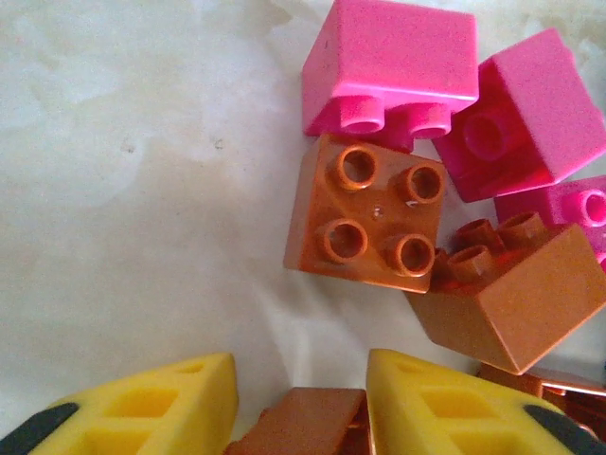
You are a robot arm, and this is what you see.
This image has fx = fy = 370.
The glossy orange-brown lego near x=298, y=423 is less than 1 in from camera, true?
Nope.

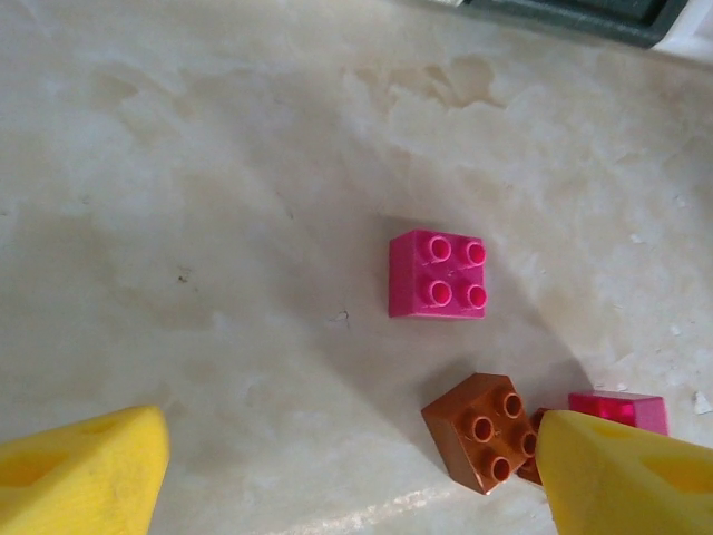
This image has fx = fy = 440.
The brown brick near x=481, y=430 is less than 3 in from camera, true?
Nope.

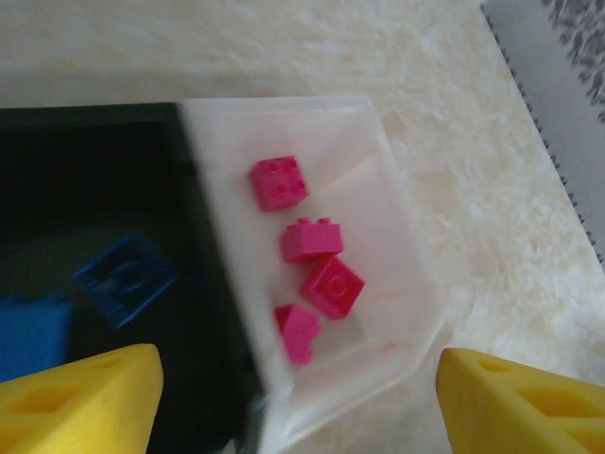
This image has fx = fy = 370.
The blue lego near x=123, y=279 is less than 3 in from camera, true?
Nope.

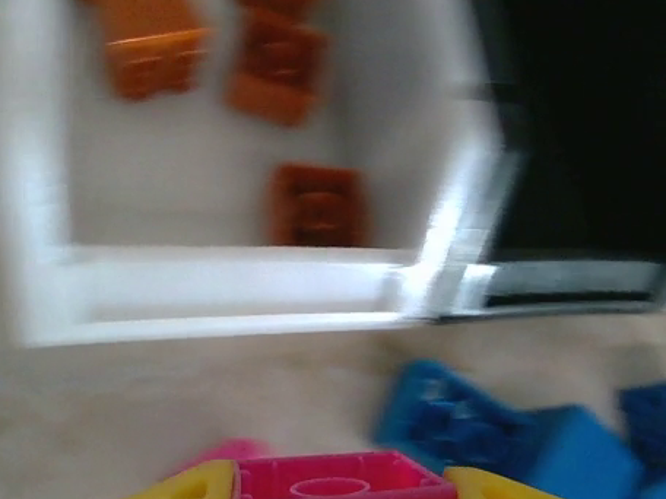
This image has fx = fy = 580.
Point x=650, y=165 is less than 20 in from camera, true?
Yep.

